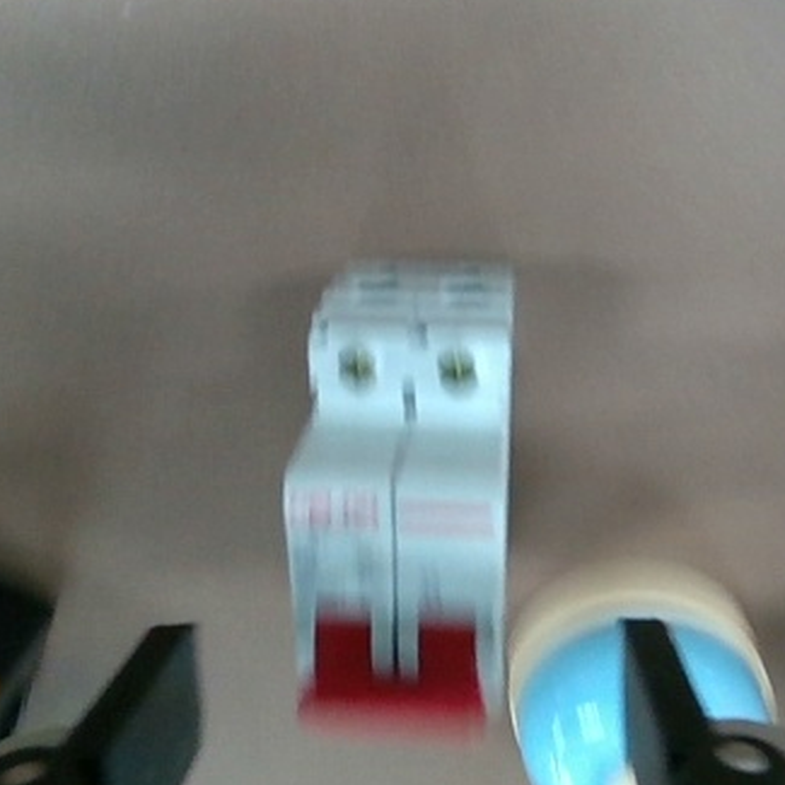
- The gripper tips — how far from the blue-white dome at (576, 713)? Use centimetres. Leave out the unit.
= 6.0
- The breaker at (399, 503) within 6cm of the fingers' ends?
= yes
